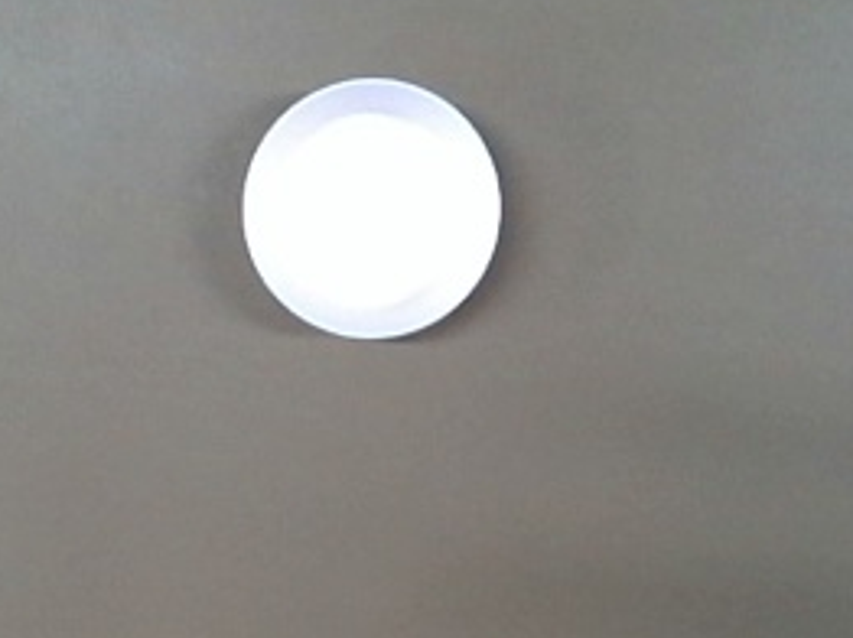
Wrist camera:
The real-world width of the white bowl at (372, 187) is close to 4.8 inches.
